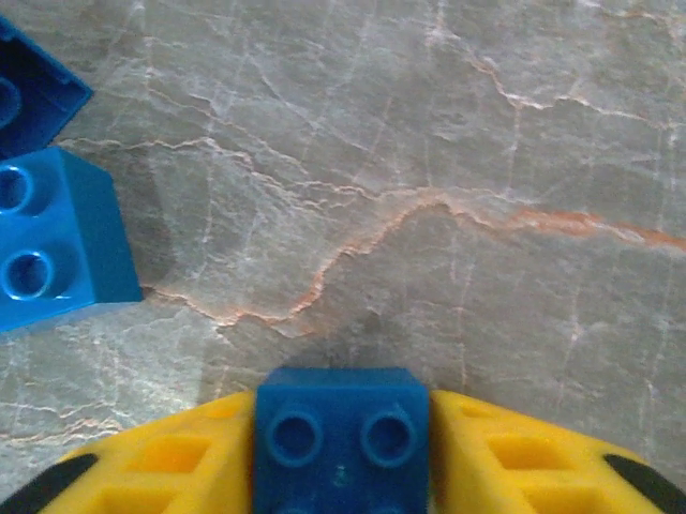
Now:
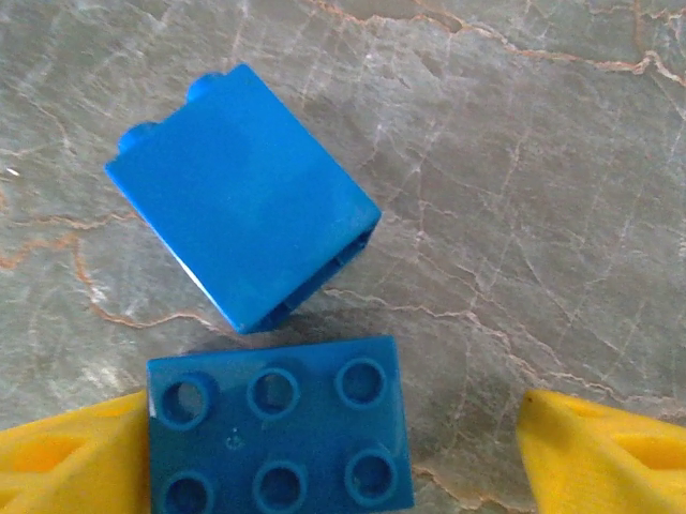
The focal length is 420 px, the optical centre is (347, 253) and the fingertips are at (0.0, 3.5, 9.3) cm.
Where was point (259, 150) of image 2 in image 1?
out of view
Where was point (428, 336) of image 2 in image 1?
[167, 169]
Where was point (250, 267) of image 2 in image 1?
out of view
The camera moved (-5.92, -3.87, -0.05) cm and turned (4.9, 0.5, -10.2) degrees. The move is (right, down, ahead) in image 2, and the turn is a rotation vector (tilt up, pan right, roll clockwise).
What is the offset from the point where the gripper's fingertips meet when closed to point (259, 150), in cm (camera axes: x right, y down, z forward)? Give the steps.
Match in image 1: out of view, so can't triangulate
Depth by eye ~ 7.8 cm
Right of the camera = (x - centre x) * depth / focal length = (259 - 347) * 7.8 / 420 = -1.6 cm
Down from the camera = (y - centre y) * depth / focal length = (150 - 253) * 7.8 / 420 = -1.9 cm
Offset = (right, down, depth) - fingertips = (-1.6, -1.9, 7.8) - (0.0, 3.5, 9.3) = (-1.6, -5.4, -1.5) cm
Would closing now pinch that exact spot? no
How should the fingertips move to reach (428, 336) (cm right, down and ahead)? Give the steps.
Match in image 1: (167, 169)
Lens distortion: small
Corrected for the turn = (167, 169) rotated by (-4.9, -0.5, 10.2) degrees = (180, 175)
Parallax in x = 180 - 428 = -248 px
Pixels from centre = 180 - 347 = -167 px
Depth = (focal length * move right - pixels from centre * move ahead) / parallax = (420 * (-5.92) - (-167) * (-0.05)) / (-248) = (-2486.4 - 8.35) / (-248) = -2494.75 / (-248) = 10.1 cm
Right of the camera = (x - centre x) * depth / focal length = (428 - 347) * 10.1 / 420 = 1.9 cm
Down from the camera = (y - centre y) * depth / focal length = (336 - 253) * 10.1 / 420 = 2.0 cm
Offset = (right, down, depth) - fingertips = (1.9, 2.0, 10.1) - (0.0, 3.5, 9.3) = (1.9, -1.5, 0.8) cm
Would closing now pinch that exact spot? maybe
